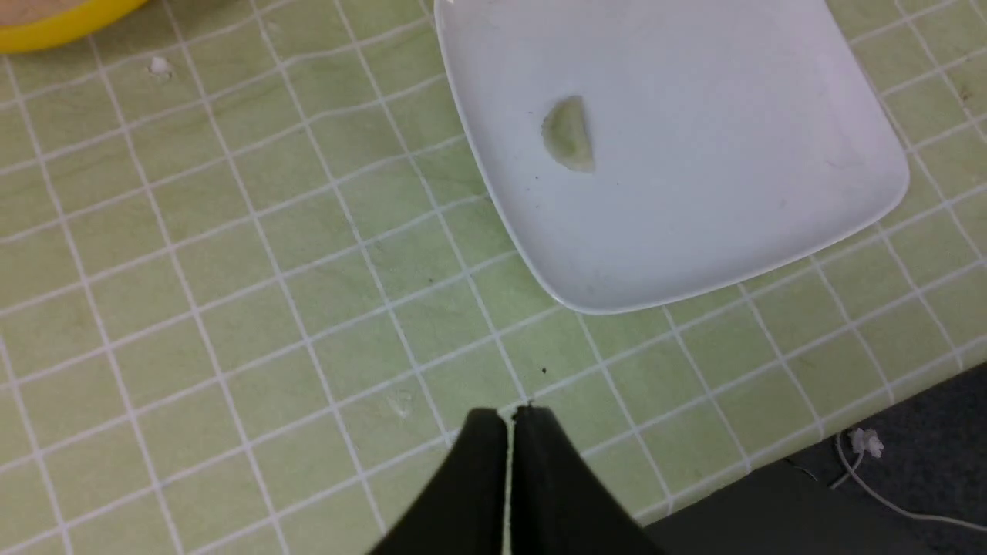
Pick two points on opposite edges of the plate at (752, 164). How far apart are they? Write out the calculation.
True size: about 23.8 cm
Opposite edges: (481, 172), (856, 64)
Size in the image = sqrt((856 - 481)^2 + (172 - 64)^2) = 390 px
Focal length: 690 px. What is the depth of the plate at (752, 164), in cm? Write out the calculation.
Depth = focal length * true size / size in the image = 690 * 23.8 / 390 = 42.1 cm
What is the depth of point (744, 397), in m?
0.390
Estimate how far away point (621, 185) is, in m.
0.411
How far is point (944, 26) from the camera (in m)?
0.457
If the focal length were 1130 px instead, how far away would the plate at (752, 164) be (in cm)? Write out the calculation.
Depth = focal length * true size / size in the image = 1130 * 23.8 / 390 = 69.0 cm
